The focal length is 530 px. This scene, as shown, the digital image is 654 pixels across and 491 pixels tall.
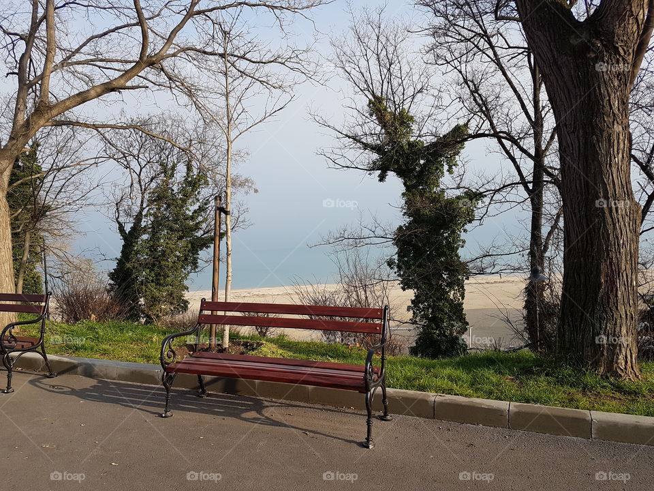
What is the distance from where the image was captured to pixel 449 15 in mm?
13664

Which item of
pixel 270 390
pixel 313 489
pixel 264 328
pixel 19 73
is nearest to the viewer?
pixel 313 489

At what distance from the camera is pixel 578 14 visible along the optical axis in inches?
449

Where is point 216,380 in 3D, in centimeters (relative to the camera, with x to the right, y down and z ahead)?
(-118, 144, 567)

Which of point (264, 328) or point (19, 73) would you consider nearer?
point (19, 73)

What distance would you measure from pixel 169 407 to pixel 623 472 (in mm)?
3906

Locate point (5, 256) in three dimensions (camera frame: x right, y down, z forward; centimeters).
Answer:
(-573, 20, 944)

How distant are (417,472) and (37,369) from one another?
521cm

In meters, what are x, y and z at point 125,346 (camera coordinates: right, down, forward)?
(-2.93, 1.46, 7.70)

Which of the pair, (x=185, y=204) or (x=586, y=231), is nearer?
(x=586, y=231)

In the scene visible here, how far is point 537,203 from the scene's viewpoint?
14.2m

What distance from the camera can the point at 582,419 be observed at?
4453 millimetres

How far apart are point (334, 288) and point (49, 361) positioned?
937 centimetres

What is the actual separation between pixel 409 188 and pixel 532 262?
4950mm

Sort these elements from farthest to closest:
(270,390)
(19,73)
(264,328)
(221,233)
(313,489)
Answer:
(221,233) → (264,328) → (19,73) → (270,390) → (313,489)

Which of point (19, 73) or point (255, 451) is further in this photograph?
point (19, 73)

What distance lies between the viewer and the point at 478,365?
21.2 ft

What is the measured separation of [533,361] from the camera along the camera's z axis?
6.31m

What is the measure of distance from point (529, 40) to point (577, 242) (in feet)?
8.35

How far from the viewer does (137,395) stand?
5621 mm

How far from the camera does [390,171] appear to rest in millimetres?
15883

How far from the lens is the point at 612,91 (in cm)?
596

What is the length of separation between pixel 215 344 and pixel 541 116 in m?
12.3
